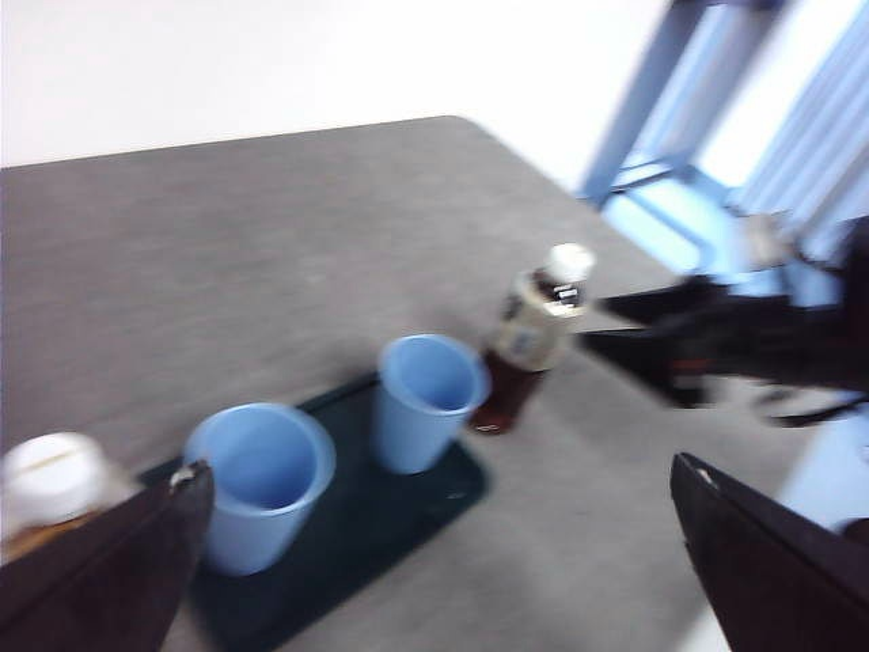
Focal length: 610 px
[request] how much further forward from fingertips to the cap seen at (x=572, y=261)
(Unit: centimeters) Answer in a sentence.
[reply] To be level with the cap seen at (x=572, y=261), the gripper must still advance 39.7 cm.
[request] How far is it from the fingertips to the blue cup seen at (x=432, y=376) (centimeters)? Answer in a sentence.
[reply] The distance separating the blue cup seen at (x=432, y=376) from the fingertips is 43.1 cm.
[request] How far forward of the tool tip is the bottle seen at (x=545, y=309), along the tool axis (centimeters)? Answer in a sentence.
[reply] To be level with the bottle seen at (x=545, y=309), the gripper must still advance 39.3 cm.
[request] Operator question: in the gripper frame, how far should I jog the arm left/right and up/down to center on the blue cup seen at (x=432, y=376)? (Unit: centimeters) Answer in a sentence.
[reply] To center the blue cup seen at (x=432, y=376) on the tool axis, the gripper moves 1.2 cm to the left and 16.5 cm down.
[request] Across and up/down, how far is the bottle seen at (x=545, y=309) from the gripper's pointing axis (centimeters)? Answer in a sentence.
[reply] Aligning the claw with the bottle seen at (x=545, y=309) in the gripper's frame takes 8.5 cm to the right and 9.9 cm down.
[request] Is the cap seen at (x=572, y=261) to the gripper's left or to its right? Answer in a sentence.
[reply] The cap seen at (x=572, y=261) is positioned to the gripper's right.
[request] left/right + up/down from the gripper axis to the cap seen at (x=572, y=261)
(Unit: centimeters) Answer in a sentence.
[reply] To line the gripper up with the cap seen at (x=572, y=261) in its own frame, it should move 10.6 cm to the right and 5.8 cm down.
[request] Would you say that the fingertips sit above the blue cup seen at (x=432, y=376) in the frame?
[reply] No.
